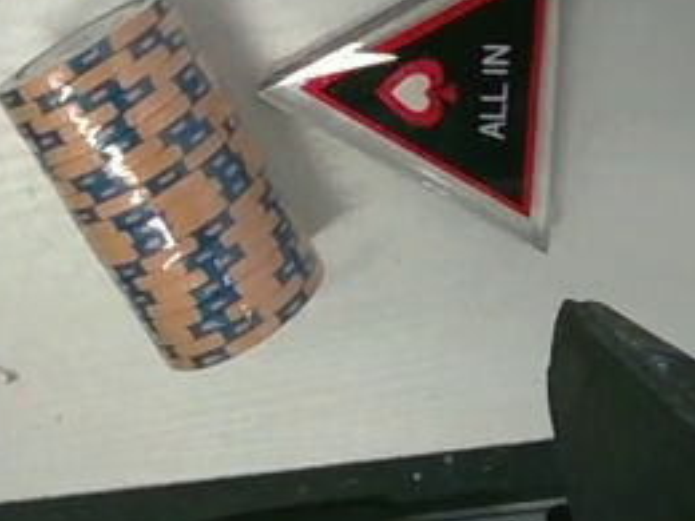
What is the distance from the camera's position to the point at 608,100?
0.246 meters

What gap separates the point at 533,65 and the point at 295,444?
0.113m

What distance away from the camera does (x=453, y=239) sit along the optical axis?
264 mm

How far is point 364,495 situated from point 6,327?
0.327 feet

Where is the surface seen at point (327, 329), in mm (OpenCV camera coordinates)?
(-5, 16, 276)

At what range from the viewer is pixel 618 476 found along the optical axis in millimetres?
121

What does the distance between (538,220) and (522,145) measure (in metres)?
0.019

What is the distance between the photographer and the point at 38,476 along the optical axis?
0.302 meters

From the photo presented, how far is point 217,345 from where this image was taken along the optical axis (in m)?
0.233

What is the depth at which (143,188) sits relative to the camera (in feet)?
0.718

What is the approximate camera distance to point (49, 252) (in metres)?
0.272

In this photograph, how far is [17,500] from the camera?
30.6cm

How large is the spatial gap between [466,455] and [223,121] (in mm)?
111

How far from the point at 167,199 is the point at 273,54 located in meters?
0.046

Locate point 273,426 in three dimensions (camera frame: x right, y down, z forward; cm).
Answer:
(-1.9, 4.0, 28.9)

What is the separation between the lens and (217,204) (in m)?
0.224

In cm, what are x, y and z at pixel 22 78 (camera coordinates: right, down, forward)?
(-6.2, -3.5, 21.6)

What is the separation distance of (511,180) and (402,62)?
0.115ft
